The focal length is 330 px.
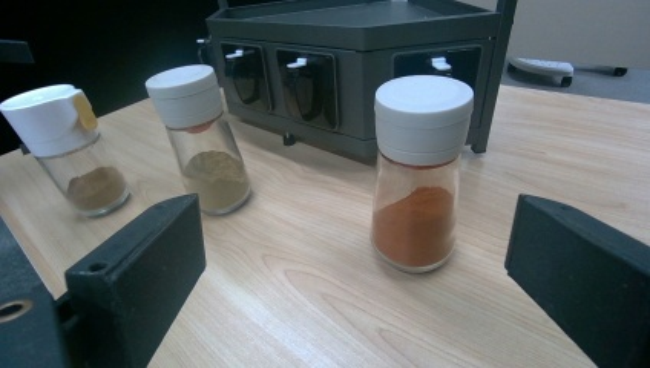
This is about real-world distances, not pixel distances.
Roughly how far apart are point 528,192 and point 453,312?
16.9 cm

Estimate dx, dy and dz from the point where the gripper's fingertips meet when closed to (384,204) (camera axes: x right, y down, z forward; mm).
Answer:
(35, 8, 131)

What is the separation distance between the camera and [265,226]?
0.33 metres

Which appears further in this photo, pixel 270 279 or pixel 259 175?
pixel 259 175

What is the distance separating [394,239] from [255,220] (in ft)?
0.50

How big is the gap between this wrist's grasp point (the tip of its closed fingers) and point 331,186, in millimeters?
259

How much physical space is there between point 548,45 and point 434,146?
1.57m

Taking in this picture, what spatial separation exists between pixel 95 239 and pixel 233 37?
0.28 metres

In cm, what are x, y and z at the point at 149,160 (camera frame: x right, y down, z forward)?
(-24.4, -3.5, 46.4)

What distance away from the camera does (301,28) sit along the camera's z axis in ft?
1.13

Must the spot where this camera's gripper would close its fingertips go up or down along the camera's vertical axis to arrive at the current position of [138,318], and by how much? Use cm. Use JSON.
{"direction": "down", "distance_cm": 1.9}

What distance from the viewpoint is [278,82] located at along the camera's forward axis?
405mm

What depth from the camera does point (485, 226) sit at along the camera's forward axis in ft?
0.98

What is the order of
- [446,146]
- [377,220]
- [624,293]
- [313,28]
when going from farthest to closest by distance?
1. [313,28]
2. [377,220]
3. [446,146]
4. [624,293]

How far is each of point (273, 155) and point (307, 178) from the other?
7.7cm

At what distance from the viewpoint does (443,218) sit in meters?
0.24

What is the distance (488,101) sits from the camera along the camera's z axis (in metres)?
0.35

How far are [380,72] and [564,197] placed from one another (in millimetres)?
214

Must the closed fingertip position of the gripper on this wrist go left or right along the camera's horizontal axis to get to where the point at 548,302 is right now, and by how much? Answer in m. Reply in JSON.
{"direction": "right", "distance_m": 0.049}

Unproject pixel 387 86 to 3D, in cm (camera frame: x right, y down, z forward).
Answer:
(4.1, -6.5, 21.9)

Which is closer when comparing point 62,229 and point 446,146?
point 446,146

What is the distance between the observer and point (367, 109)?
342 millimetres

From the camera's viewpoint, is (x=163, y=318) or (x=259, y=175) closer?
(x=163, y=318)

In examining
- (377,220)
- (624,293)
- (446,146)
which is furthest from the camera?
(377,220)

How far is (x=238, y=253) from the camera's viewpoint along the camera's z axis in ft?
0.99

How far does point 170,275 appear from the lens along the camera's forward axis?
0.248 ft

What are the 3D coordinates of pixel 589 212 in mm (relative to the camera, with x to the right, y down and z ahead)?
(241, 25, 301)
